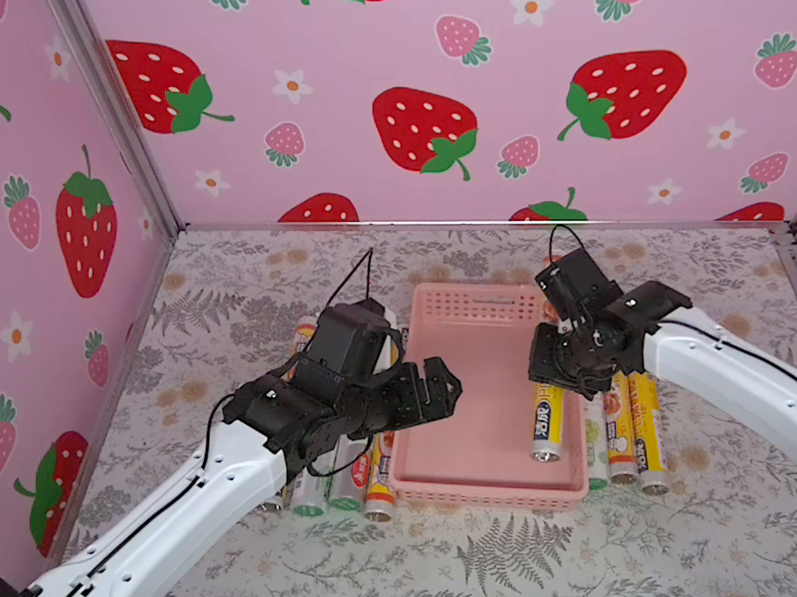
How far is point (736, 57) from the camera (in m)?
1.02
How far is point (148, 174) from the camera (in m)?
1.14
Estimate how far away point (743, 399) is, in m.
0.54
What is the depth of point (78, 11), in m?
0.92
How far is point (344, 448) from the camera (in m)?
0.92
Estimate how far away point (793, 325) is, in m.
1.10
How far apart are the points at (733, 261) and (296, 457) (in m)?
0.92
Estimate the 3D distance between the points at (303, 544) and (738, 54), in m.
0.95
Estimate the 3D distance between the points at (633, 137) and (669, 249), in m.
0.22
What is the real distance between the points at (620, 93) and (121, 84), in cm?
79.0
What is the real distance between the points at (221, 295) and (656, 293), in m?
0.77
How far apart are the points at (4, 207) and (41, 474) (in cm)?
35.6
